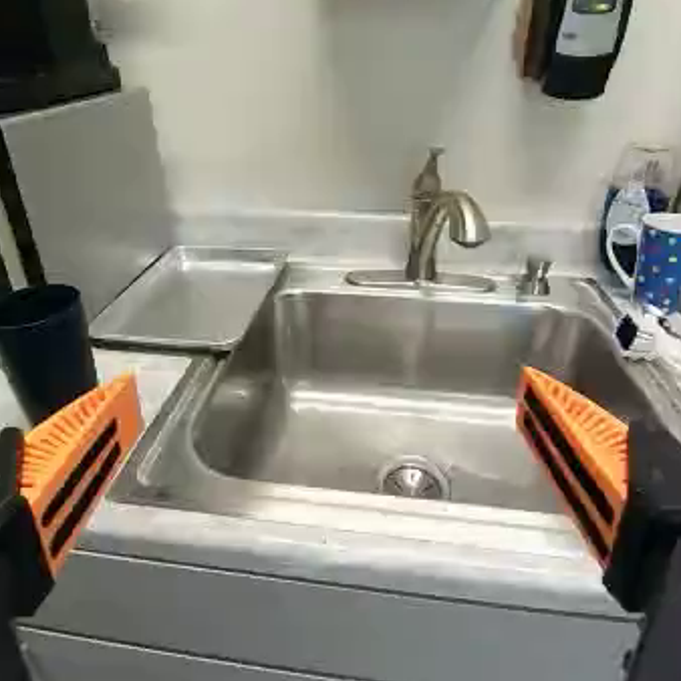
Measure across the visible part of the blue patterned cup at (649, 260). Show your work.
Real span ≈ 12.5 cm
Opposite edges: (635, 297), (668, 213)
Span in pixels = √((668 - 635)² + (297 - 213)²) = 90 px
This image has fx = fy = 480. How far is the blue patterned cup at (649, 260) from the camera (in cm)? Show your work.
Depth = focal length × real span / span in pixels = 480 × 12.5 / 90 = 66.7 cm
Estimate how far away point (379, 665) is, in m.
0.428
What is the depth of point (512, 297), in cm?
73.2
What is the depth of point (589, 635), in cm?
37.6
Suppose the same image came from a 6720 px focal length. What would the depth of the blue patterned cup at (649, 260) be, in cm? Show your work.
Depth = focal length × real span / span in pixels = 6720 × 12.5 / 90 = 933.3 cm
